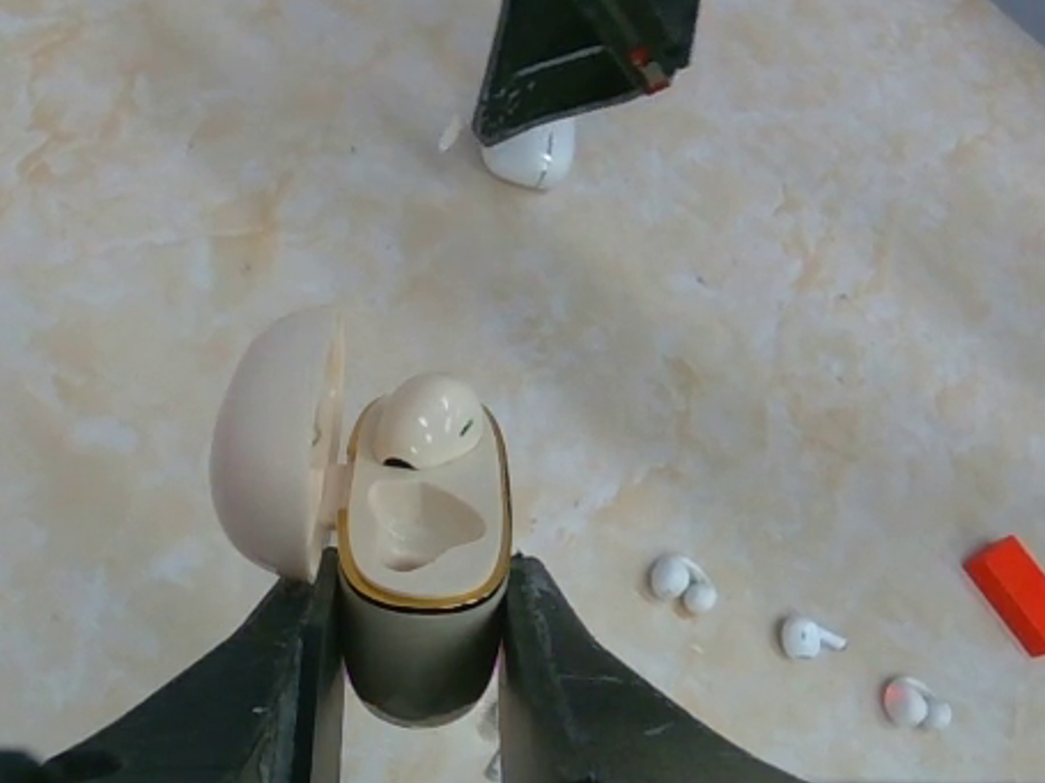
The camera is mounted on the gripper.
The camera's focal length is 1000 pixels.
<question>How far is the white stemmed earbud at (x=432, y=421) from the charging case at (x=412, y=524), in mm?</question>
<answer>16 millimetres</answer>
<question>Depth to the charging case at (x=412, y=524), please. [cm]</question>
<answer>12.7 centimetres</answer>
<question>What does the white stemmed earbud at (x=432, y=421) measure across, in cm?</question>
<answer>1.6 centimetres</answer>
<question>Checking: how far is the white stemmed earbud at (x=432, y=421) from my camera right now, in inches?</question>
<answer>5.3 inches</answer>
